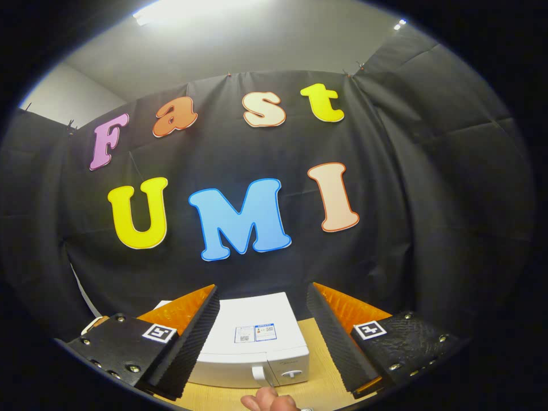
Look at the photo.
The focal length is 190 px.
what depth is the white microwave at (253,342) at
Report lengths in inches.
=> 10.6 inches
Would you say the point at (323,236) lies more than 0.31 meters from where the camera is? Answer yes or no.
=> Yes
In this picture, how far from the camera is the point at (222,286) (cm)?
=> 63.1 centimeters
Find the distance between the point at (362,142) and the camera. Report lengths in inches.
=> 28.2 inches
